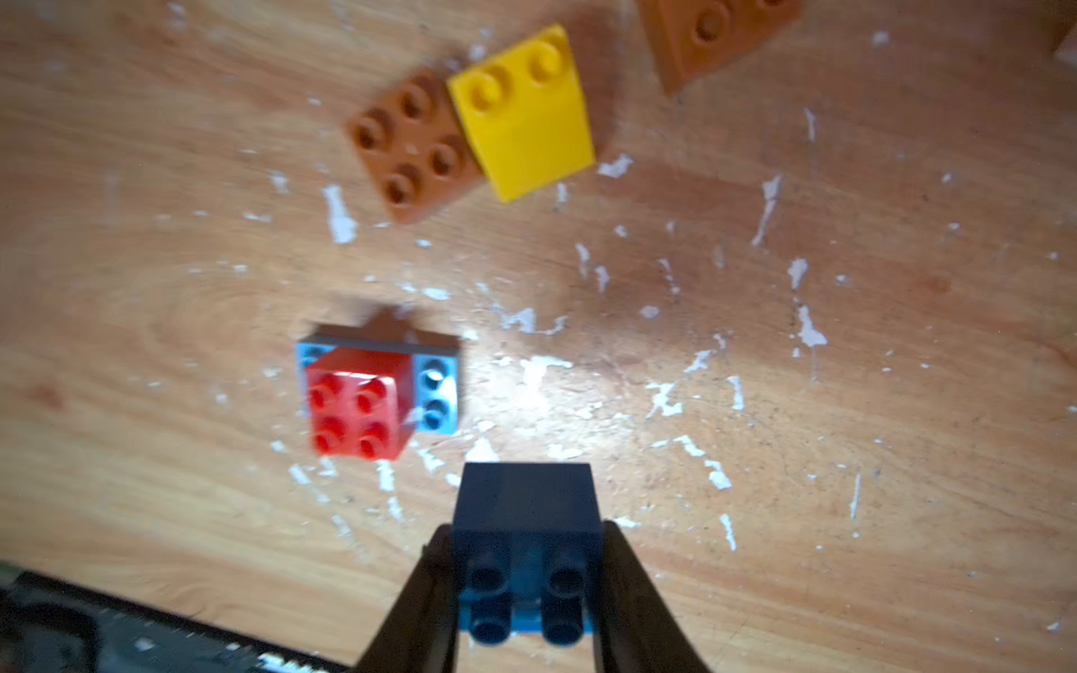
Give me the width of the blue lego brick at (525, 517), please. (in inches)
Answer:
~1.2 in
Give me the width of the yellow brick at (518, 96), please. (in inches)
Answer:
~1.3 in
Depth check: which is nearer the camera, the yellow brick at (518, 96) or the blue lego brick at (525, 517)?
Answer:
the blue lego brick
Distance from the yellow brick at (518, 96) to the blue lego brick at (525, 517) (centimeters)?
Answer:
~9.7 cm
